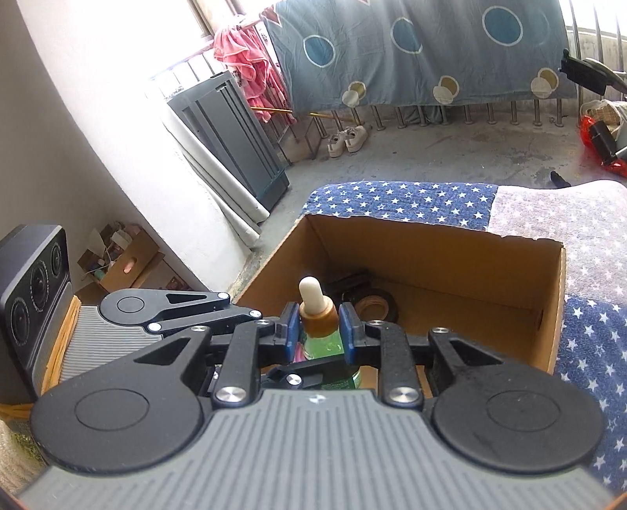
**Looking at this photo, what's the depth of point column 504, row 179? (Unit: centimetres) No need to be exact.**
It's 114 centimetres away.

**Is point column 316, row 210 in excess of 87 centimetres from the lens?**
no

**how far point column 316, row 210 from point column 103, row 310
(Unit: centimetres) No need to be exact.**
About 50 centimetres.

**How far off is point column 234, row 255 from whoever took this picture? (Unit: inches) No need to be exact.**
Point column 234, row 255 sits about 55 inches away.

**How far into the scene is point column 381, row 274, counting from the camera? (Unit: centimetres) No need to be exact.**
Maybe 42 centimetres.

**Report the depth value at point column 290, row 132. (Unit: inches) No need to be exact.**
I'd say 82 inches.

